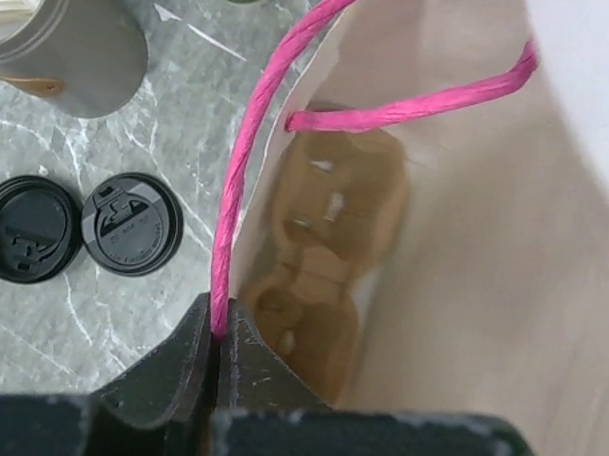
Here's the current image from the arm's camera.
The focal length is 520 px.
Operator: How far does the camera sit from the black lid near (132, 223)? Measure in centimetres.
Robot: Maybe 44.2 centimetres.
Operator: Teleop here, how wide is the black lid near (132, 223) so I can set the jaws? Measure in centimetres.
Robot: Around 8.5 centimetres across.
